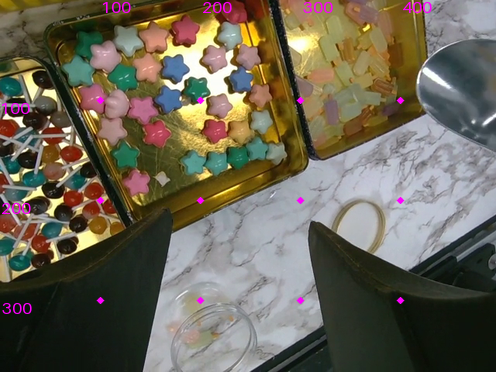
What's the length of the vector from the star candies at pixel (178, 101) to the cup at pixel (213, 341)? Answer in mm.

Around 272 mm

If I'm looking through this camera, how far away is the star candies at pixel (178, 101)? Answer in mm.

Around 269 mm

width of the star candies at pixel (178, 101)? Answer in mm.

Around 22 mm

